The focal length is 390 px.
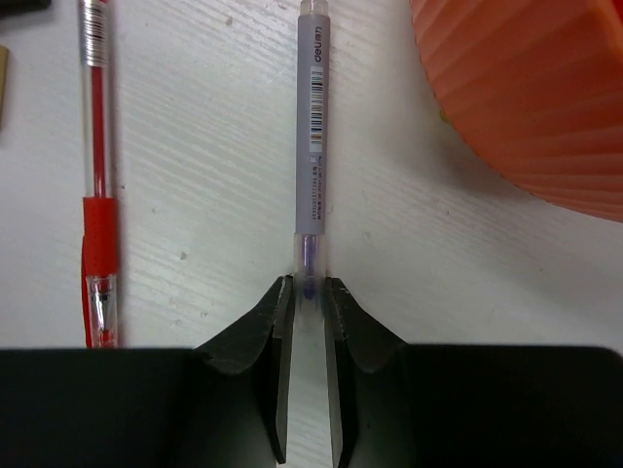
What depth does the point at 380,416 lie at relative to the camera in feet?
0.159

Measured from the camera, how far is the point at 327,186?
146 millimetres

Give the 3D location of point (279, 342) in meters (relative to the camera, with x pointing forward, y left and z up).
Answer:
(0.091, 0.007, -0.026)

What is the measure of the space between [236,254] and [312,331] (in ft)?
0.141

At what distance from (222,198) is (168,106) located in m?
0.039

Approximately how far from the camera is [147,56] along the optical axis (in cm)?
13.9

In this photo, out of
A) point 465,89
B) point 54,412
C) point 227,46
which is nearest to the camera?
point 54,412

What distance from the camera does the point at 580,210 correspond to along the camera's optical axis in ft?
0.350

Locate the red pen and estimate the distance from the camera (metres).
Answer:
[96,195], 0.143 metres

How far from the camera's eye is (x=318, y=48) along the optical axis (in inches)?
5.27

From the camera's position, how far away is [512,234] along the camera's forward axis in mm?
148

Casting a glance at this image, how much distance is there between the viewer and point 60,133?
143 mm

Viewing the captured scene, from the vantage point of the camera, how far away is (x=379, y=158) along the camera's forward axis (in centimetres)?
14.4

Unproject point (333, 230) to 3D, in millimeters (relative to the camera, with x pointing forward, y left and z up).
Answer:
(148, -10, 1)

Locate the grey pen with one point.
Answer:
(311, 128)

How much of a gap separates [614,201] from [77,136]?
16.8 cm

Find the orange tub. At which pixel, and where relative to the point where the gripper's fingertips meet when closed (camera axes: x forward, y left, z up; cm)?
[526, 88], offset (-7.8, -4.1, 4.8)

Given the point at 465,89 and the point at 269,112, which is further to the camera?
the point at 269,112

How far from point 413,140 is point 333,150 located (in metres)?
0.030

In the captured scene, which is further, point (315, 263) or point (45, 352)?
point (315, 263)
